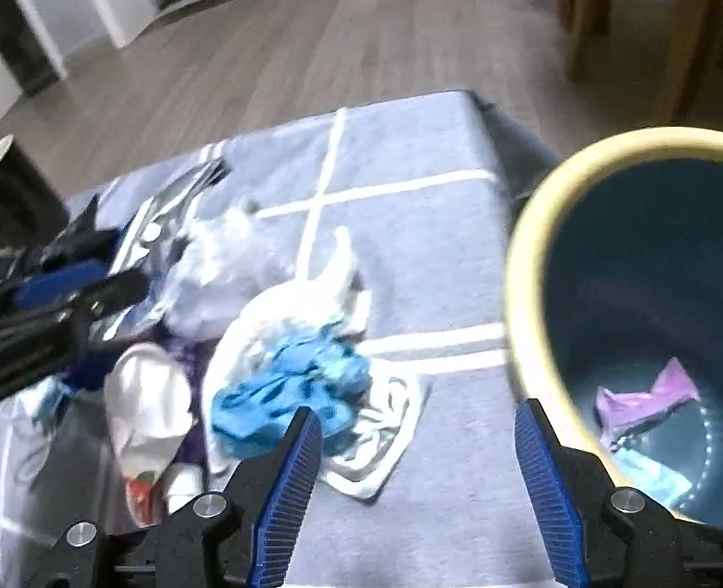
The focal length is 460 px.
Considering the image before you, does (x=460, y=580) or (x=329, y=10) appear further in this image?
(x=329, y=10)

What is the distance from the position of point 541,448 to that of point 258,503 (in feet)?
0.203

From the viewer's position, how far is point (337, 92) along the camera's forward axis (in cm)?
84.9

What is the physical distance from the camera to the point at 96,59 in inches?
69.38

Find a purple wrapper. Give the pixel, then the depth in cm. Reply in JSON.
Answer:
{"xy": [644, 397], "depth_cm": 37.3}

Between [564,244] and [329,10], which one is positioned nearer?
[564,244]

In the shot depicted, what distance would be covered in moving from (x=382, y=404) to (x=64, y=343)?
0.477ft

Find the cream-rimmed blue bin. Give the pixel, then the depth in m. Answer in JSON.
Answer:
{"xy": [718, 330], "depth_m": 0.318}

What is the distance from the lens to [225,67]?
1.097m

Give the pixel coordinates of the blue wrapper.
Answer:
(293, 394)

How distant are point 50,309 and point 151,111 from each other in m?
1.157

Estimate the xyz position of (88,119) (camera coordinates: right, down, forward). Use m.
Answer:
(-0.928, -0.571, 1.262)

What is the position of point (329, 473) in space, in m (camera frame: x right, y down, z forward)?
(-0.017, 0.084, 0.206)

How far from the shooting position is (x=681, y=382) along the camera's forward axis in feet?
1.213

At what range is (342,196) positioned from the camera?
31.7 centimetres

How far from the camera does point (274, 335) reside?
8.92 inches

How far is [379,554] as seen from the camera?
18.3 cm

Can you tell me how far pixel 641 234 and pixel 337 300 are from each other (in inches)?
8.58

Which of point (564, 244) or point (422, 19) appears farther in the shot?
point (422, 19)

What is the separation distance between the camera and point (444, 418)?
211mm
